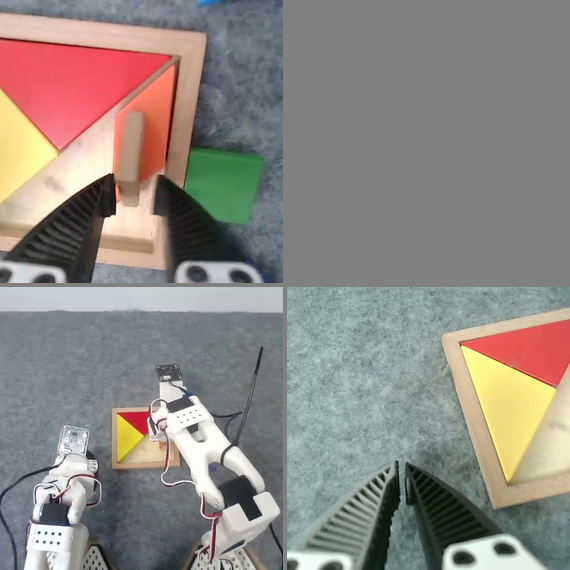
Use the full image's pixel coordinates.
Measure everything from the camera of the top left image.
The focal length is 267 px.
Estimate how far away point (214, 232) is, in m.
0.09
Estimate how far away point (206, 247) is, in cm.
8.3
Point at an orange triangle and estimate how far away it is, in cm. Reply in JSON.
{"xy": [156, 113], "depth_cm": 12.3}
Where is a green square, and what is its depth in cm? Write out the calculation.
Position in the image: (224, 184)
Edge pixels: (186, 179), (256, 191)
Size in pixels = √((256 − 186)² + (191 − 179)²) = 71 px
Physical size ≈ 3.3 cm
Distance = focal length × physical size ÷ size in pixels = 267 × 3.3 ÷ 71 = 12.4 cm
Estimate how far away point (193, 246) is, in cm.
8.4
